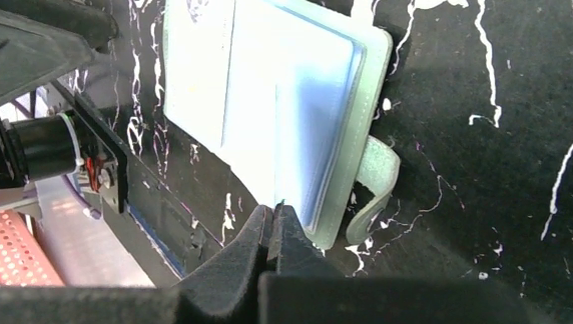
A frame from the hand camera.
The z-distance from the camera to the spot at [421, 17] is 0.15 meters.
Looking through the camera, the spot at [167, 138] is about 0.32 meters away.
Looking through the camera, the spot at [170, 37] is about 0.26 meters away.
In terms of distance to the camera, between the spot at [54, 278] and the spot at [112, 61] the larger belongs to the spot at [54, 278].
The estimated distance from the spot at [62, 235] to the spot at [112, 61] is 0.42 meters.
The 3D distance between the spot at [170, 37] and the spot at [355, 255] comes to 0.16 meters.
